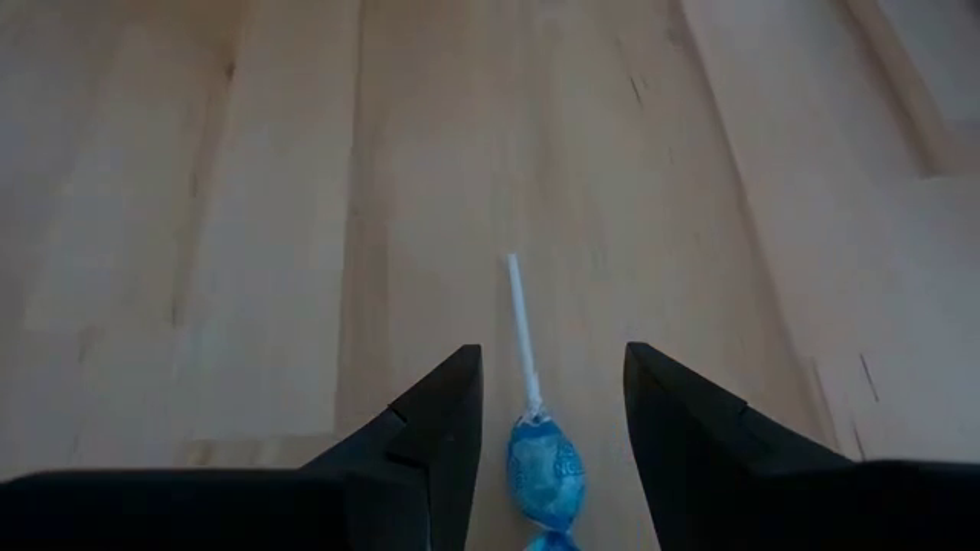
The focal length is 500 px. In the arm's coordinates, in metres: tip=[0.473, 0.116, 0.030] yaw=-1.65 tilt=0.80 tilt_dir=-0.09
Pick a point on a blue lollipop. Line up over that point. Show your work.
Blue lollipop: pixel (545, 469)
Where the gripper would land: (529, 396)
Offset right in the picture ≈ 0.003 m
Offset up in the picture ≈ -0.021 m
Picture right, in the arm's axes = (cos(yaw), sin(yaw)) = (cos(-1.65), sin(-1.65)) = (-0.079, -0.997)
Picture up, in the arm's axes = (-sin(yaw), cos(yaw)) = (0.997, -0.079)
Move = offset right × picture right + offset up × picture up = 0.003 × (-0.079, -0.997) + (-0.021) × (0.997, -0.079) = (-0.021, -0.001) m
Target = tip + move = (0.473, 0.116) + (-0.021, -0.001) = (0.452, 0.115) m
Length of the move = √((-0.021)² + (-0.001)²) = 0.021 m
Lined up already (within 0.02 m)? 0.021 ≥ 0.02, so no
